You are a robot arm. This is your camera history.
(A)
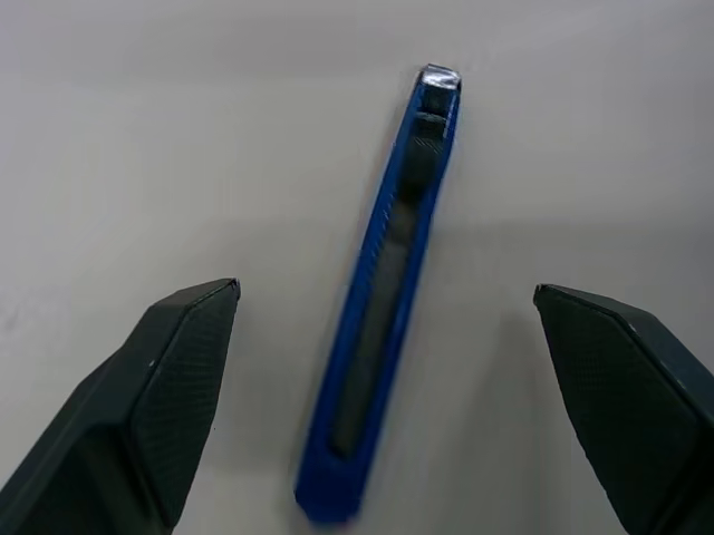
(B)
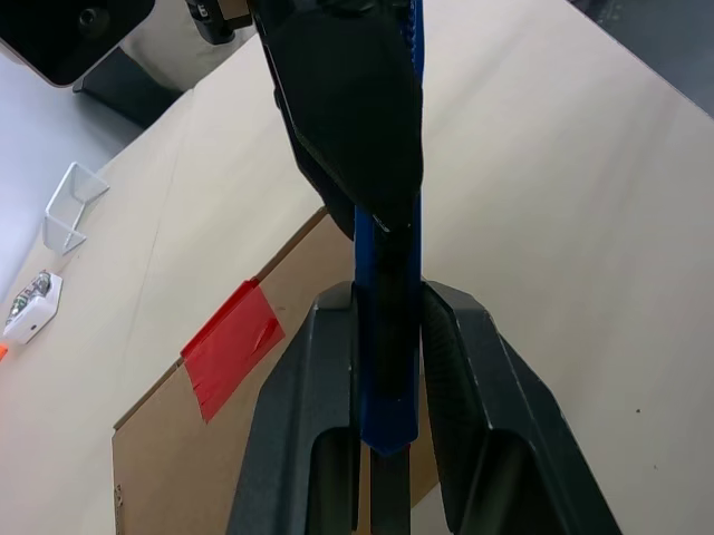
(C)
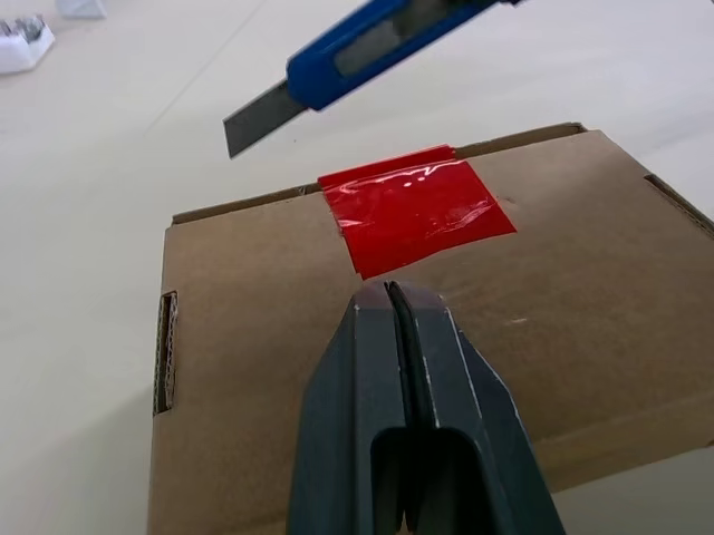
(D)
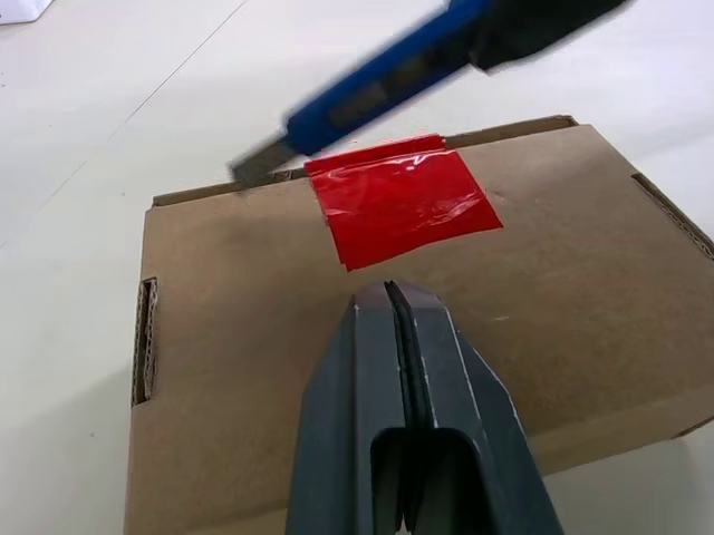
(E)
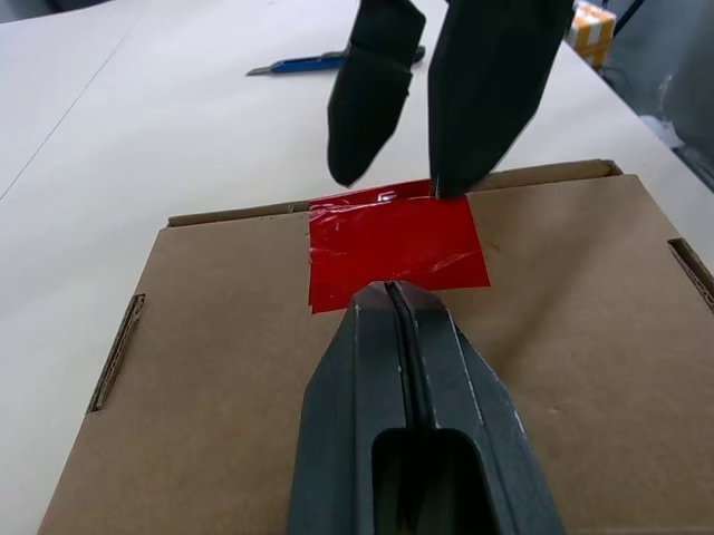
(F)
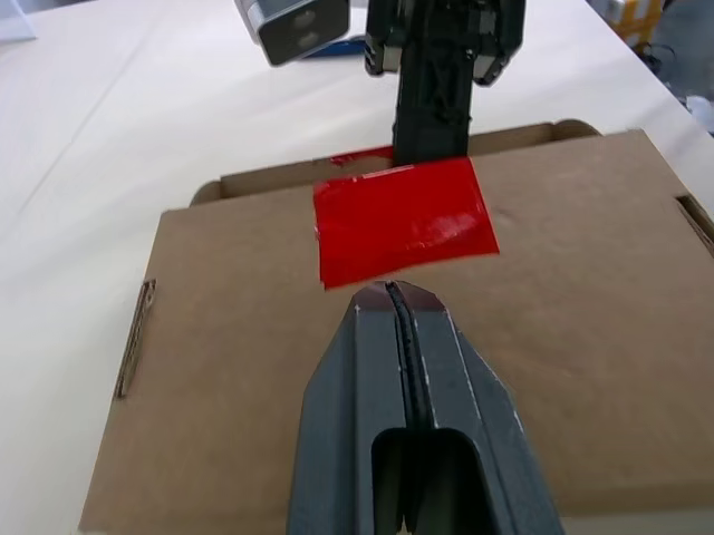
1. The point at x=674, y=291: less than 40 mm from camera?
nope
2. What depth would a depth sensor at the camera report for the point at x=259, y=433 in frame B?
61 mm
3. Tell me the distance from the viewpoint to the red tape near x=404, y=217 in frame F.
123 mm
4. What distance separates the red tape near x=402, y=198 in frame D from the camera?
137 mm
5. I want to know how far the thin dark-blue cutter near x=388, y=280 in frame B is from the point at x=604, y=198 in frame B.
197 mm
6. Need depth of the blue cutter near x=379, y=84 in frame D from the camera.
127 mm
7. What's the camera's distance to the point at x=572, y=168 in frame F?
127 mm
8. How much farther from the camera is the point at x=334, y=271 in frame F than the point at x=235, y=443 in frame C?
27 mm
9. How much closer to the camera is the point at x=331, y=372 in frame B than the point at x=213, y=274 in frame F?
62 mm
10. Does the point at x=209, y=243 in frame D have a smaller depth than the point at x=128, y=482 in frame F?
nope
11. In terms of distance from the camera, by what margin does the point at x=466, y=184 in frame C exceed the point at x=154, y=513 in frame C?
57 mm
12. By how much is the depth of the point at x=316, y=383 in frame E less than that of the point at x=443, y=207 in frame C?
64 mm
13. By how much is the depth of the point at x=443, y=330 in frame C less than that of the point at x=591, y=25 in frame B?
255 mm
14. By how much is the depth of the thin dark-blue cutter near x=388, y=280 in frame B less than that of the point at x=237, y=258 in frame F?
40 mm
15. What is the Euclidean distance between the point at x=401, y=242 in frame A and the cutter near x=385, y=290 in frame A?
13 mm
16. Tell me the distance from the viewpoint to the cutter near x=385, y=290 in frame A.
103 mm
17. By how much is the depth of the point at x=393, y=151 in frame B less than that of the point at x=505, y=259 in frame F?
30 mm
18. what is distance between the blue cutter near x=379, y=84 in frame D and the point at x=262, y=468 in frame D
105 mm
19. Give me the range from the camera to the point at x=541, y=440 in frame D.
86 mm
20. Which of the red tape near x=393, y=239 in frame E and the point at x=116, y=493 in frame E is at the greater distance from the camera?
the red tape near x=393, y=239 in frame E
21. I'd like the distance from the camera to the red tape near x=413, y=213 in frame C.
132 mm
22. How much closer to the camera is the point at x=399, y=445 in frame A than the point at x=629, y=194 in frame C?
33 mm
